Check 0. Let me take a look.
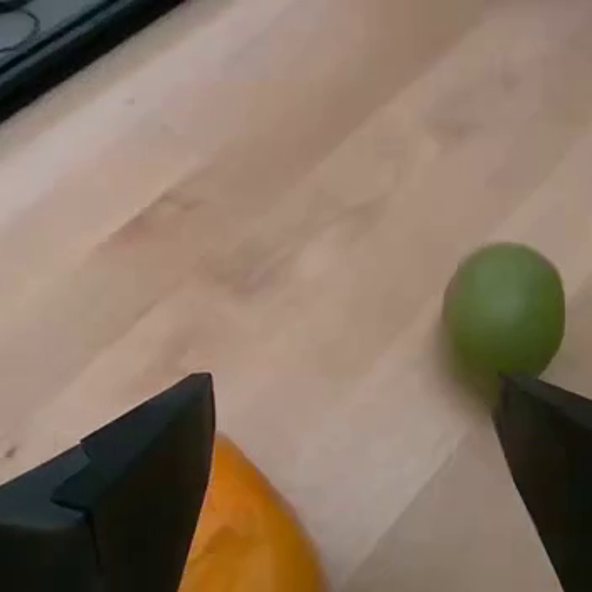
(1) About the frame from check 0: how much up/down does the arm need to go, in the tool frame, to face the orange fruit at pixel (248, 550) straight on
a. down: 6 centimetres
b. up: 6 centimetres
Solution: a. down: 6 centimetres
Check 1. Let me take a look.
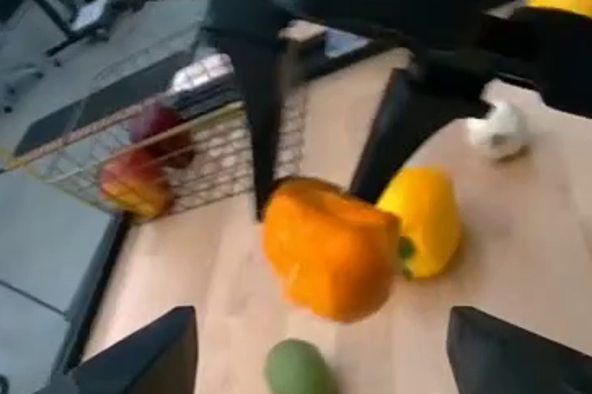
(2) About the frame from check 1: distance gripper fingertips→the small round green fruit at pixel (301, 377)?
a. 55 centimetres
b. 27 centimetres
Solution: b. 27 centimetres
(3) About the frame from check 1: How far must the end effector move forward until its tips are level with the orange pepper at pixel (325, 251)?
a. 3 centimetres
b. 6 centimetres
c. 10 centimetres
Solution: a. 3 centimetres
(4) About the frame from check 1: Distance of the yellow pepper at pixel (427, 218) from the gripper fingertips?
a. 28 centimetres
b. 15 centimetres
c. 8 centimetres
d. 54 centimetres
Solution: a. 28 centimetres
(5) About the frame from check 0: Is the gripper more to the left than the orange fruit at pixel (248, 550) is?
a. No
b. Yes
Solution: a. No
